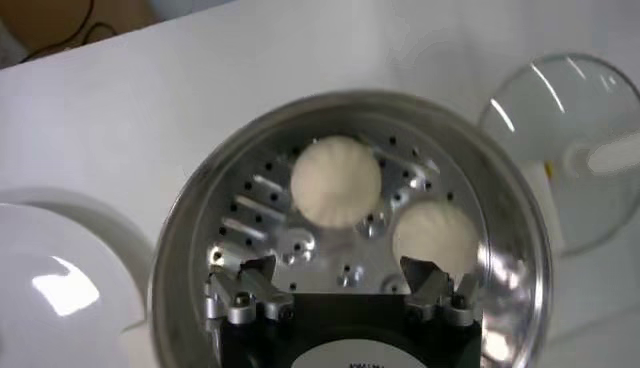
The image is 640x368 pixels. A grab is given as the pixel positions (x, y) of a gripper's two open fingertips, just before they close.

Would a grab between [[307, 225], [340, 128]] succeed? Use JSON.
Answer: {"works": false, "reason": "blocked"}

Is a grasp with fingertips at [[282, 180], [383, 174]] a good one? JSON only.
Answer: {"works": true}

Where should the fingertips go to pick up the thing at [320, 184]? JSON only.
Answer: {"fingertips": [[283, 190], [383, 174]]}

